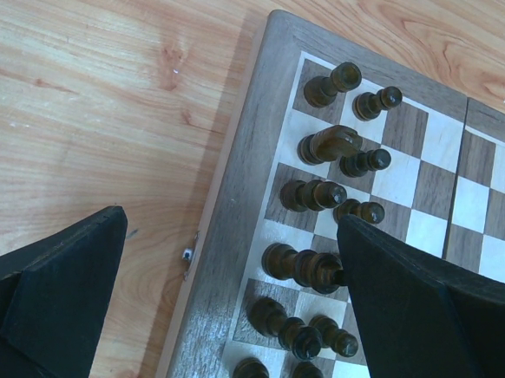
Is the gripper currently to the right of the board seen at column 422, row 131, so that it must move left?
Answer:
No
Left/right offset of the pawn seen at column 370, row 102 with respect to the end effector? [millimetres] Roughly is fine. Say it as you would aloud.
Answer:
Seventy-five millimetres right
how far till the fingertips are even with the pawn seen at column 370, row 102
[millimetres] Roughly is fine. Say it as you would aloud.
Answer:
Seventy-eight millimetres
Still short of the board seen at column 422, row 131 after the jaws advance 200 millimetres straight ahead?
Answer:
No
